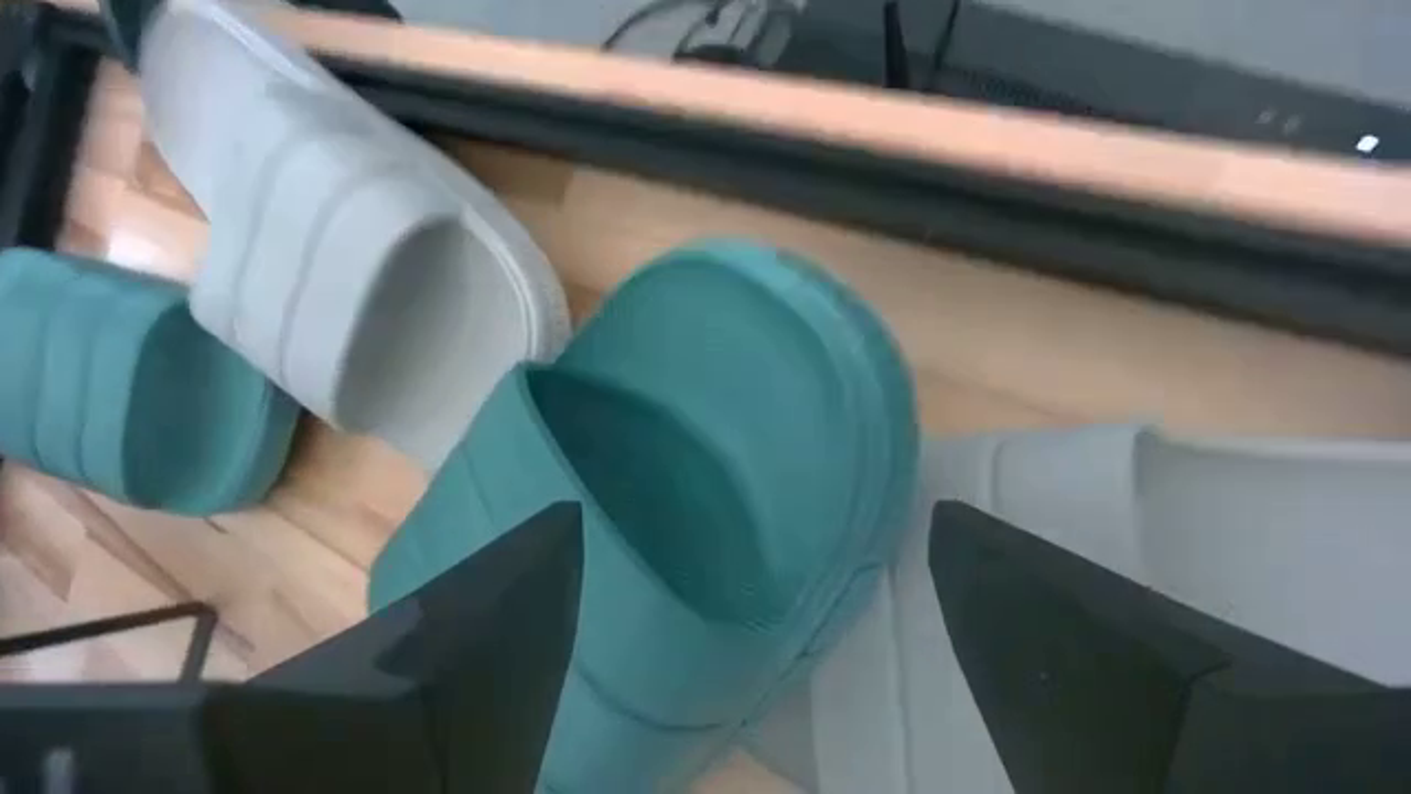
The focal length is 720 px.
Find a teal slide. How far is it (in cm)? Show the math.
Pixel: (144, 415)
Opposite edges: (103, 493), (165, 281)
Apparent size = sqrt((165 - 103)**2 + (493 - 281)**2) = 221 px
True size ~ 9.5 cm
Distance = focal length * true size / apparent size = 720 * 9.5 / 221 = 31.0 cm
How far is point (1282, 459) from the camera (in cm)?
15.0
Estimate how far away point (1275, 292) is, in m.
0.165
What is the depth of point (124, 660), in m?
0.367
